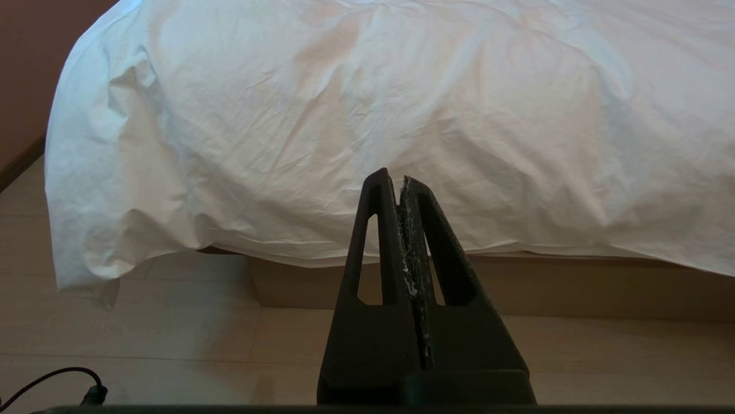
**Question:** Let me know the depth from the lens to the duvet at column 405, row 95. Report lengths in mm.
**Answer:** Roughly 456 millimetres

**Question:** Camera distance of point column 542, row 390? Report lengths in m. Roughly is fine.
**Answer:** Roughly 0.77 metres

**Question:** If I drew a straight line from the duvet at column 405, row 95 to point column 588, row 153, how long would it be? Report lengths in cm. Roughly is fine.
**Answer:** Roughly 23 centimetres

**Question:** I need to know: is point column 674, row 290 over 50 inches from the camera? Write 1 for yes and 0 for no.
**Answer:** 0

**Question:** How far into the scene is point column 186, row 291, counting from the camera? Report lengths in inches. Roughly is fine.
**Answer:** Roughly 36 inches

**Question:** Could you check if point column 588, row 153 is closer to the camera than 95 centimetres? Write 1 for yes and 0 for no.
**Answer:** 1

